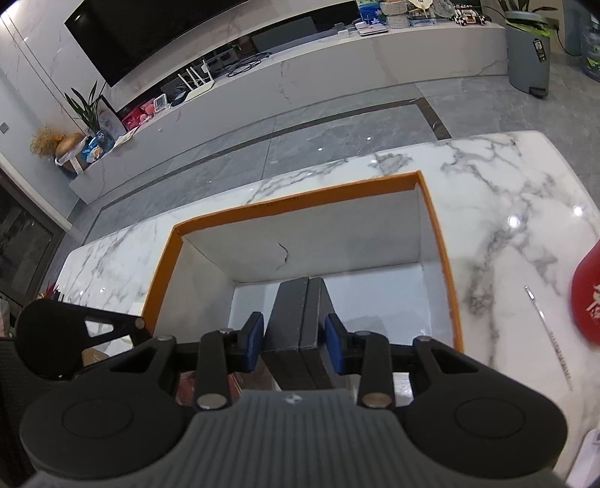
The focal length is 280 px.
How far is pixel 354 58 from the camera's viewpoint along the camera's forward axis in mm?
1121

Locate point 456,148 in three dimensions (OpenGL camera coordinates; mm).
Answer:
(214, 141, -314)

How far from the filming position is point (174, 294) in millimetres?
220

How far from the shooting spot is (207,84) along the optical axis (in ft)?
4.522

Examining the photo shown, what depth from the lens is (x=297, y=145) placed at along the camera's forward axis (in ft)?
3.883

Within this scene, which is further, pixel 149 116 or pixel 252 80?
pixel 149 116

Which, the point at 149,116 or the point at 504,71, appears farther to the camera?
the point at 149,116

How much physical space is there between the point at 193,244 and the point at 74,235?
246.7 cm

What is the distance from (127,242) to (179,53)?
58.16 inches

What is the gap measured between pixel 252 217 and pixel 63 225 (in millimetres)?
2883

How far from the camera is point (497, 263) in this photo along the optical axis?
0.217 m

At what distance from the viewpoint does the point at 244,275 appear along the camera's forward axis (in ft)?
0.955

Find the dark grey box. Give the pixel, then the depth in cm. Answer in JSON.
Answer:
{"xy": [297, 319], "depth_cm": 12.8}

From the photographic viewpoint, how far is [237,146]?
1393 mm

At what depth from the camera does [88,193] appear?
6.542 ft

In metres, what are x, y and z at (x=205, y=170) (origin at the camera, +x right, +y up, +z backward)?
(-0.485, 0.441, -1.388)

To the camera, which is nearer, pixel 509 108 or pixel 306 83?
pixel 509 108

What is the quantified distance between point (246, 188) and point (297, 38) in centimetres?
140.6
